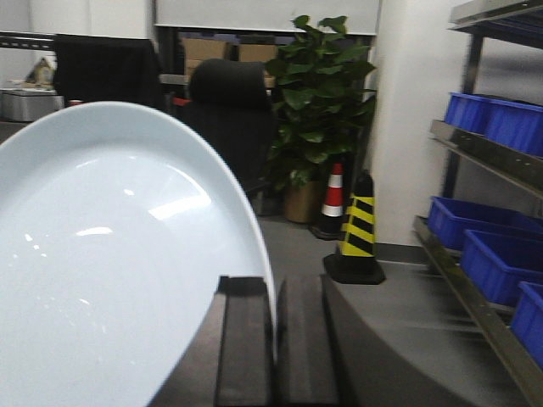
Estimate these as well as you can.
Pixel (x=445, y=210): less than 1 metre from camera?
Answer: No
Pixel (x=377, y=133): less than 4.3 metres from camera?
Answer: Yes
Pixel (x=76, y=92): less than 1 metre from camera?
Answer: No
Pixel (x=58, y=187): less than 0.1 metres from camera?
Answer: No
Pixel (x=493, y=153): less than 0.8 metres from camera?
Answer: No
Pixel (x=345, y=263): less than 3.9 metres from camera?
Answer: Yes
